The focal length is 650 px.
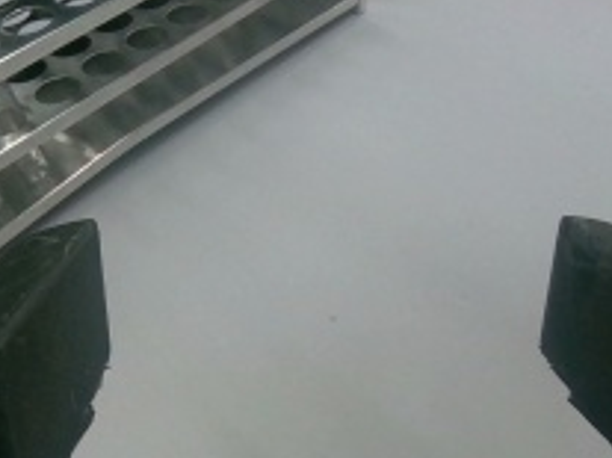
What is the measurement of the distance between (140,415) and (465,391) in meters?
0.102

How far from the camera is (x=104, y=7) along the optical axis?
23.6 centimetres

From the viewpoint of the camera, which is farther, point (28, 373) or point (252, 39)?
point (252, 39)

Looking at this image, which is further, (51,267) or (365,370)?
(365,370)

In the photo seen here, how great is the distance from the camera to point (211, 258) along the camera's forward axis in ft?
0.798

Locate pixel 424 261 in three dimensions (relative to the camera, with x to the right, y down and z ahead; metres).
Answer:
(0.043, 0.012, 0.237)

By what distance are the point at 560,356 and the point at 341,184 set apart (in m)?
0.177

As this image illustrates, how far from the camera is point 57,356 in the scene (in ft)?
0.269

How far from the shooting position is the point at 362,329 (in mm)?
217

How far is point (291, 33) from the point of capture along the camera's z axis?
0.327 metres

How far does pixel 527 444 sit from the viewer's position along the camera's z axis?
0.186 m

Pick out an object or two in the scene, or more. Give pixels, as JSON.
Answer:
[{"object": "metal rack", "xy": [99, 31]}]

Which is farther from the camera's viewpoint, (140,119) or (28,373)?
(140,119)

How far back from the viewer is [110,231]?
256mm

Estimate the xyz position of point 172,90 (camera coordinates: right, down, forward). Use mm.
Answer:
(-59, -61, 286)

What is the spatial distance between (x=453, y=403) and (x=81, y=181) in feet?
0.554

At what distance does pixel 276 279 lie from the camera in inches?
9.24

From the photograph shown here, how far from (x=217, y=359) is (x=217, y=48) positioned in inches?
6.08
